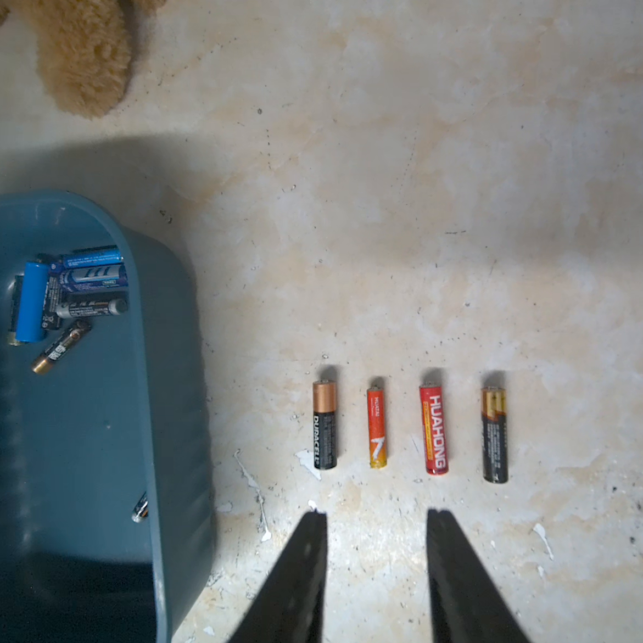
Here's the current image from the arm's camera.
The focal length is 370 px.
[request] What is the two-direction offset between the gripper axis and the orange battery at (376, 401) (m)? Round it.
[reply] 0.01 m right; 0.05 m down
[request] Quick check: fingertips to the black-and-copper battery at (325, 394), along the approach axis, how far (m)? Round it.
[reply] 0.12 m
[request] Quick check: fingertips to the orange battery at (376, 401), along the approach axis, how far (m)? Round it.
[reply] 0.11 m
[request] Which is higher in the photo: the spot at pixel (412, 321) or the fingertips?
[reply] The spot at pixel (412, 321)
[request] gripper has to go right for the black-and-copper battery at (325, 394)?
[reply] No
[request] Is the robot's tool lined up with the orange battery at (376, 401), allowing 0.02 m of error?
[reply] No
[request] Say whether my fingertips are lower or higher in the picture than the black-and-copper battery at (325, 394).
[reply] Lower
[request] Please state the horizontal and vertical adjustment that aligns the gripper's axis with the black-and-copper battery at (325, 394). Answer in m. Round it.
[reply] 0.02 m left; 0.04 m down
